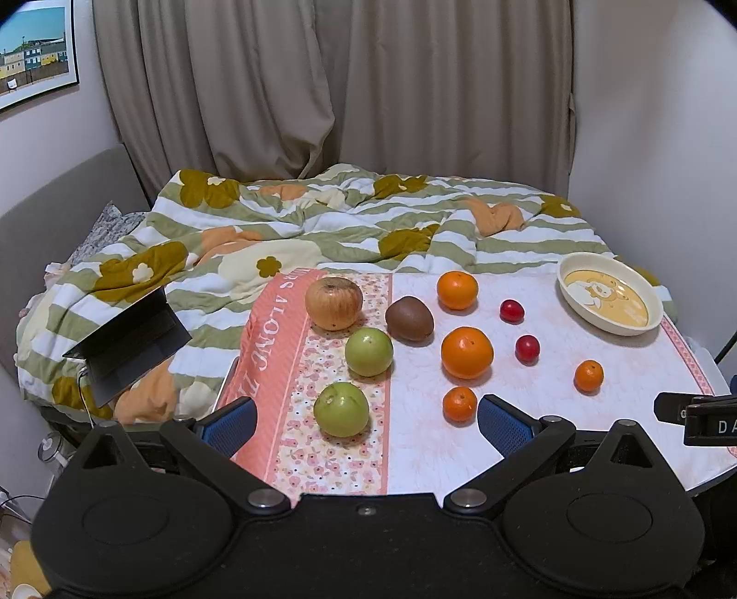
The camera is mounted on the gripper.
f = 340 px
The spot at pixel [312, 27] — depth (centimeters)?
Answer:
97.1 centimeters.
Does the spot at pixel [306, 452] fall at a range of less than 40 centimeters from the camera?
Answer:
Yes.
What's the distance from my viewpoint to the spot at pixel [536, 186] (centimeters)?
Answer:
150.4 centimeters.
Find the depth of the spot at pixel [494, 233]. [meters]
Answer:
1.011 meters.
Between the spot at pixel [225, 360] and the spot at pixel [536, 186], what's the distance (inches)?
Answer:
63.7 inches.
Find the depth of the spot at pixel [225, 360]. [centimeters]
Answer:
67.0 centimeters.
